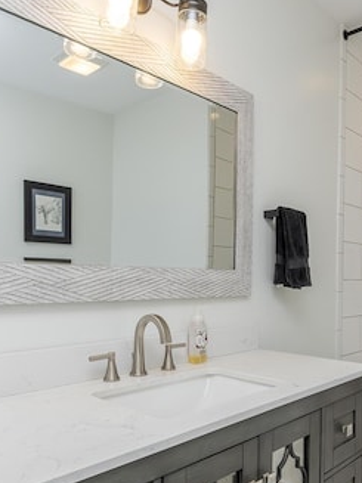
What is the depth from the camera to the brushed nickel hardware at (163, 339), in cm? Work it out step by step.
Edge pixels: (145, 314), (145, 376)
Real span parallel to the image plane ≈ 17.6 cm
Apparent span = 376 − 314 = 62 px
Focal length ≈ 460 px
Distance = focal length × real span ÷ apparent span = 460 × 17.6 ÷ 62 = 130.6 cm
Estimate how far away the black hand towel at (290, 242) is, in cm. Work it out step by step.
Edge pixels: (292, 208), (292, 288)
Real span parallel to the image plane ≈ 32.0 cm
Apparent span = 288 − 208 = 80 px
Distance = focal length × real span ÷ apparent span = 460 × 32.0 ÷ 80 = 184.0 cm
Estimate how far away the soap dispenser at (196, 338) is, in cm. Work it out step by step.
Edge pixels: (197, 312), (197, 364)
Real span parallel to the image plane ≈ 16.8 cm
Apparent span = 364 − 312 = 52 px
Distance = focal length × real span ÷ apparent span = 460 × 16.8 ÷ 52 = 148.6 cm
